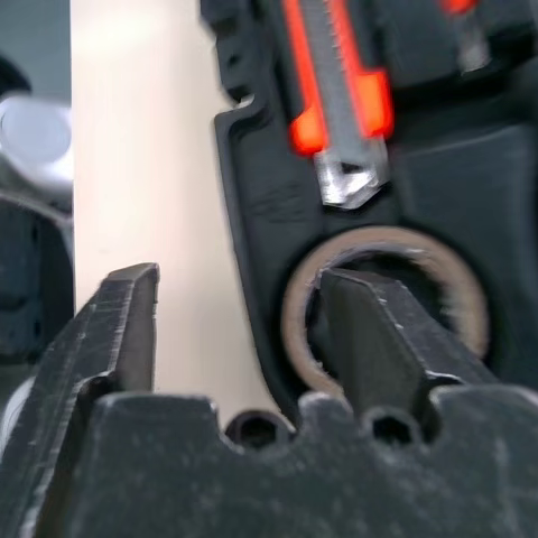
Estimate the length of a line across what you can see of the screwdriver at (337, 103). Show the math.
Actual span ~ 2.5 cm
Endpoints: (304, 105), (390, 100)
Span in pixels = sqrt((390 - 304)**2 + (105 - 100)**2) = 86 px
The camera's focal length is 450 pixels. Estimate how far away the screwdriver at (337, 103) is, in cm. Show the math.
Depth = focal length * actual span / span in pixels = 450 * 2.5 / 86 = 13.1 cm
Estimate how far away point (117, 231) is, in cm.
17.2
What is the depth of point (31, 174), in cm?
36.2
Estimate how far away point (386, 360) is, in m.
0.077
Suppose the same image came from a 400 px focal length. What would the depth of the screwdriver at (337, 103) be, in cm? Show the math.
Depth = focal length * actual span / span in pixels = 400 * 2.5 / 86 = 11.6 cm
